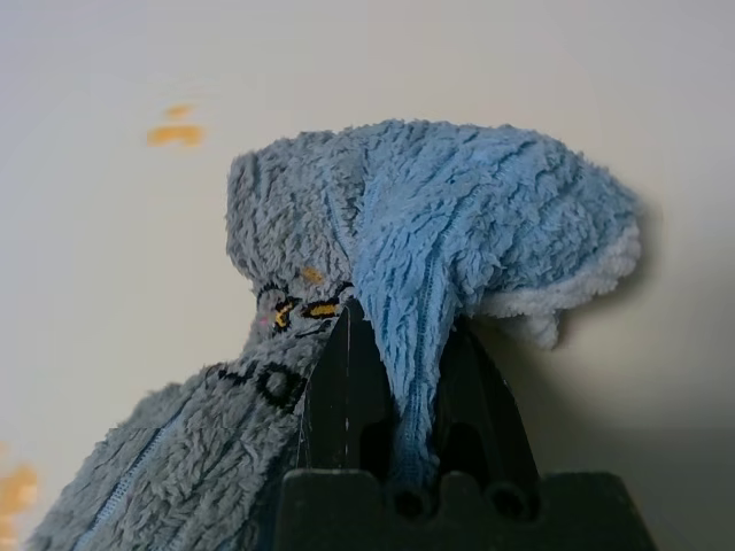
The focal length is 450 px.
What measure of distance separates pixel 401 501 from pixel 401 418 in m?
0.021

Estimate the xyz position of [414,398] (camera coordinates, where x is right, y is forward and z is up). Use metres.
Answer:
(0.010, 0.087, -0.024)

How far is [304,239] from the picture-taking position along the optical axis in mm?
131

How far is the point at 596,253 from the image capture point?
11.6 cm

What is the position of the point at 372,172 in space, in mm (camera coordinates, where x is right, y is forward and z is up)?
(3, 127, 29)

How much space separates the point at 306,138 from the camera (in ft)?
0.470

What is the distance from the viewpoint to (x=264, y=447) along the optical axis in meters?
0.100

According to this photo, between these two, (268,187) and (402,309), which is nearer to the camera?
(402,309)

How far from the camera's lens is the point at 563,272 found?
11.5 centimetres

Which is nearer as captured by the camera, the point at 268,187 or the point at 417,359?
the point at 417,359

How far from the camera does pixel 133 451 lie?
0.102 metres

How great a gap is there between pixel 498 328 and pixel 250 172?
3.57 inches

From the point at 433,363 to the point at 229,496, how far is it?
52mm

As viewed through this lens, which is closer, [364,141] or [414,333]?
[414,333]

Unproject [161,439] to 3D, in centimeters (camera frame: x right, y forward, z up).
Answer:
(-4.5, 10.2, -3.7)

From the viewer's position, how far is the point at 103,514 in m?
0.094

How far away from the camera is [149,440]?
10.3cm

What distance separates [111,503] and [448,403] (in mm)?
74

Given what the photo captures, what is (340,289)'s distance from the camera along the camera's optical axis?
123 millimetres

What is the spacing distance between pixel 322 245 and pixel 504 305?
0.052 meters

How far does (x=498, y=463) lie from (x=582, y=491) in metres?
0.013
